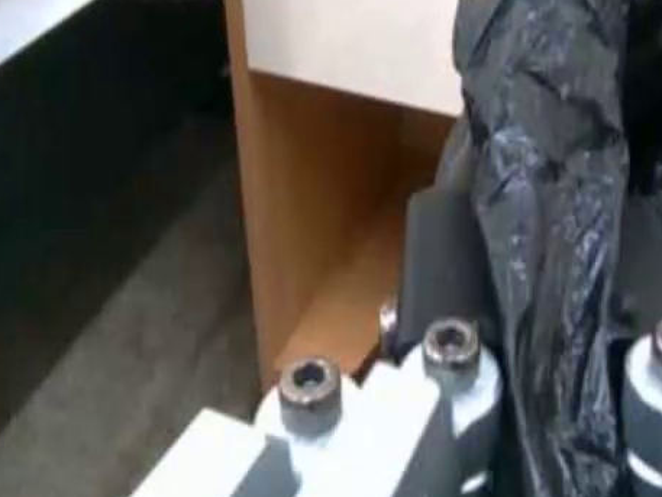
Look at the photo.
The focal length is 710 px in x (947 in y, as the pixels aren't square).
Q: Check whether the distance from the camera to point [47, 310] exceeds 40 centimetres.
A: Yep
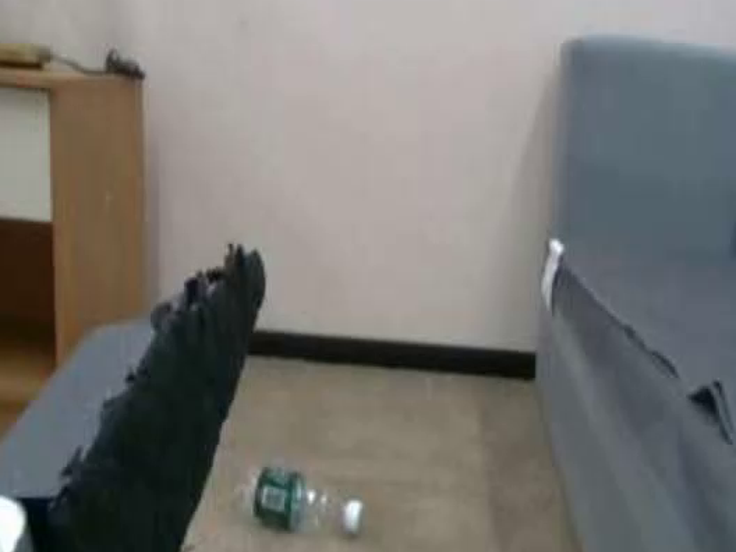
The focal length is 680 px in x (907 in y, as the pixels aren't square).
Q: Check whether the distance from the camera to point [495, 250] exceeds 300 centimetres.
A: Nope
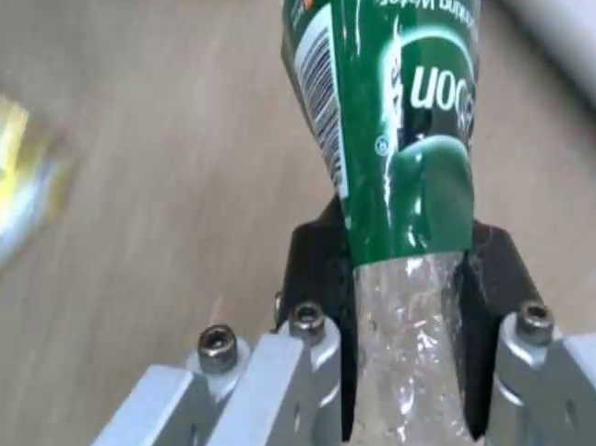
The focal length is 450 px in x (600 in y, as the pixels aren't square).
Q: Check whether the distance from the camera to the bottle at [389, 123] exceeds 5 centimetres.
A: Yep
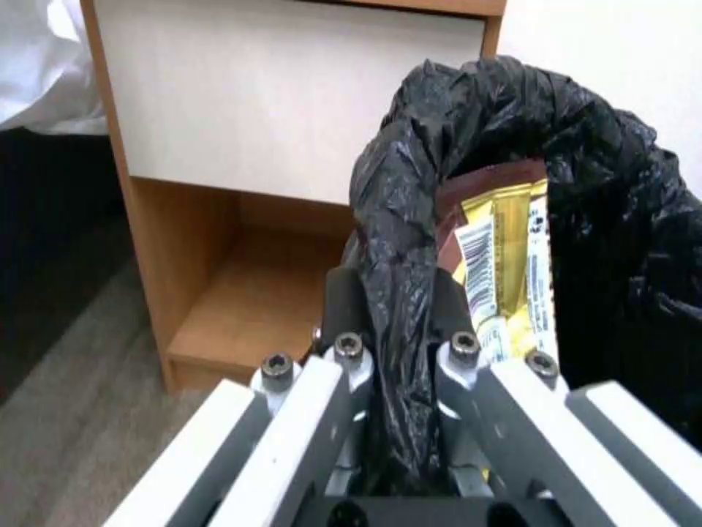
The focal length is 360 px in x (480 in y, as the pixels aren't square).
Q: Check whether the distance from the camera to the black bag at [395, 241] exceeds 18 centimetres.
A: Nope
